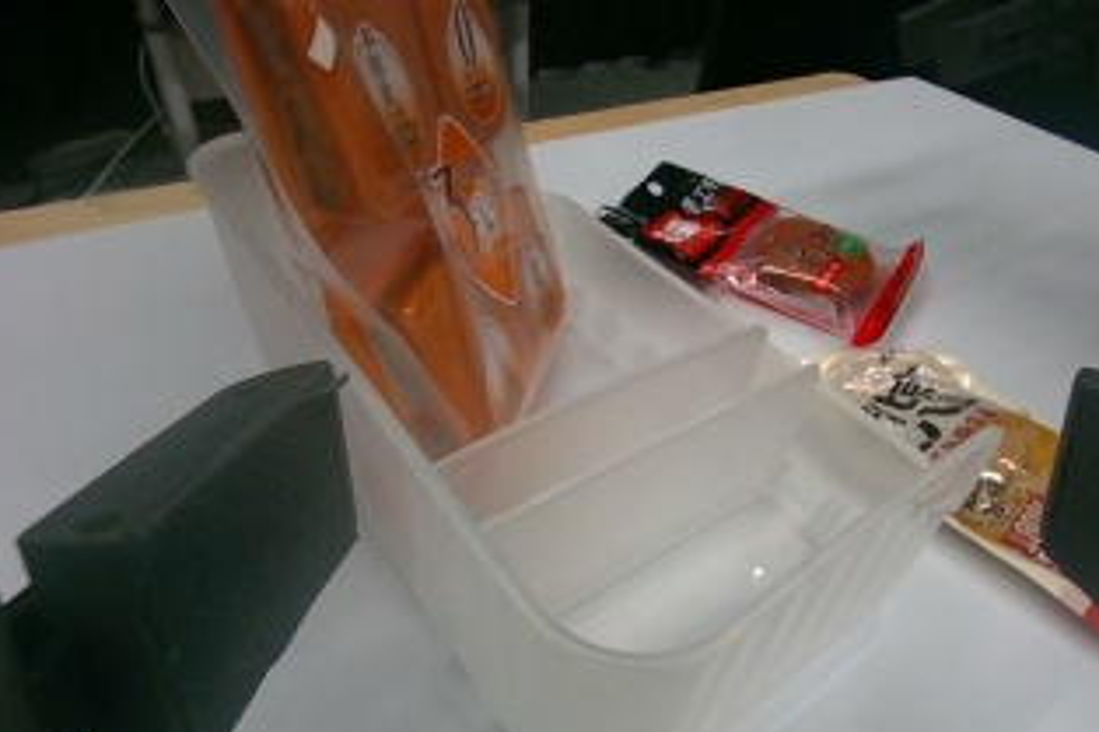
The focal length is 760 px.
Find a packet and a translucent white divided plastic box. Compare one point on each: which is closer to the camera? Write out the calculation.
Packet: at (792, 264), depth ≈ 37.1 cm
Translucent white divided plastic box: at (645, 551), depth ≈ 24.5 cm
Compare the depths: 24.5 < 37.1
Answer: translucent white divided plastic box
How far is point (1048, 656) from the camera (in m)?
0.24
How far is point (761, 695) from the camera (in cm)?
20.1
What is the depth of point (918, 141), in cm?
58.0
